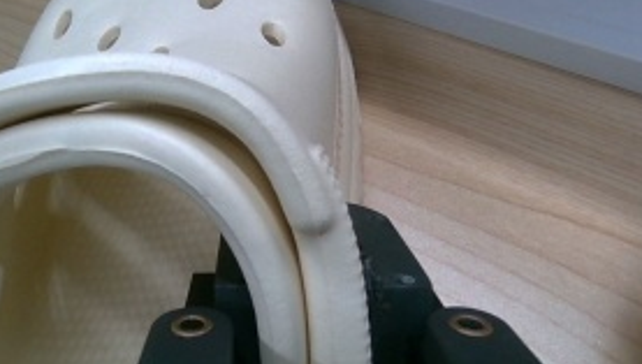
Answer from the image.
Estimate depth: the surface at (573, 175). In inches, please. 6.2 inches
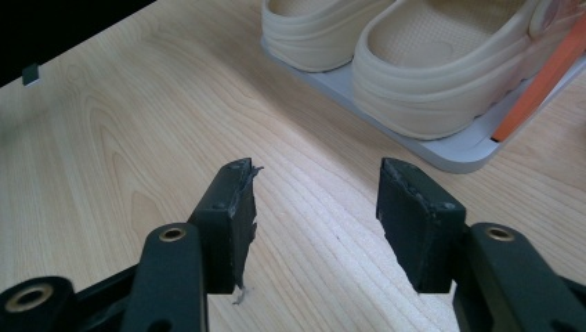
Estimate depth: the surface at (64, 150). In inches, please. 11.7 inches
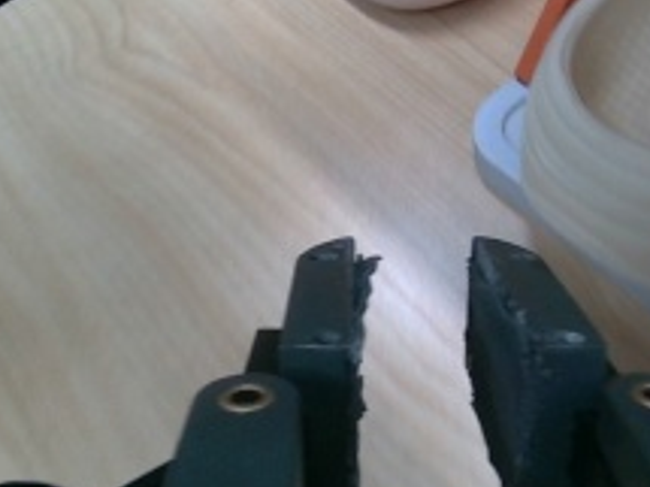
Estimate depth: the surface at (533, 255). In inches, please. 4.0 inches
